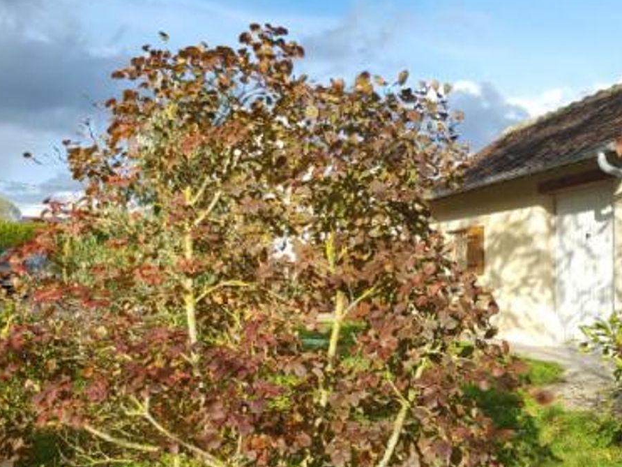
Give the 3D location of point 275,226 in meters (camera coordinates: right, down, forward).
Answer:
(-0.17, -0.03, 3.90)

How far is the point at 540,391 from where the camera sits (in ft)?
24.8

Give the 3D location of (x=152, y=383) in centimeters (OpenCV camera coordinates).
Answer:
(-67, 63, 329)

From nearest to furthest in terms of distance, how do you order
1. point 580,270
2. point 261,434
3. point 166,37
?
1. point 261,434
2. point 166,37
3. point 580,270

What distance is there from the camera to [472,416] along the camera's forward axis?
11.8 feet

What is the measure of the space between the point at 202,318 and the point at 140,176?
0.81m

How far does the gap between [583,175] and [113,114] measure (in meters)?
8.85

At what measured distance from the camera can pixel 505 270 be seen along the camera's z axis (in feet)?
43.9

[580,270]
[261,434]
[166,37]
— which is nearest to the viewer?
[261,434]

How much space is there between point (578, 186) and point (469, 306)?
9.03 m

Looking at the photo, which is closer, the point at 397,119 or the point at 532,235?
the point at 397,119

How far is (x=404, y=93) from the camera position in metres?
3.95

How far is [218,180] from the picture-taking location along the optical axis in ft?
13.2

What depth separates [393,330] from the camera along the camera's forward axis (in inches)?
129

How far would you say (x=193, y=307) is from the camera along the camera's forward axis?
387 centimetres

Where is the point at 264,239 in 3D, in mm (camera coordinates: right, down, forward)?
(-227, 31, 3868)

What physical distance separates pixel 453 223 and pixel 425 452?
12.1 m

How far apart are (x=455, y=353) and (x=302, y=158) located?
44.6 inches

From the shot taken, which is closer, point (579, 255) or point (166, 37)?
point (166, 37)

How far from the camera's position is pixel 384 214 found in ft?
12.7

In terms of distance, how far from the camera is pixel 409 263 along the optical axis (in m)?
3.44

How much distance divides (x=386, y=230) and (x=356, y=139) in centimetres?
47
